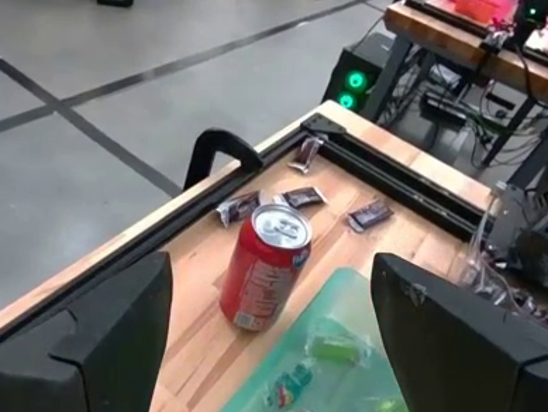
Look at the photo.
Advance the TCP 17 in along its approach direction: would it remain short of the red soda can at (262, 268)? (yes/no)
No
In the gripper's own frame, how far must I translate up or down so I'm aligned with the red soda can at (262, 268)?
Down by 5.4 in
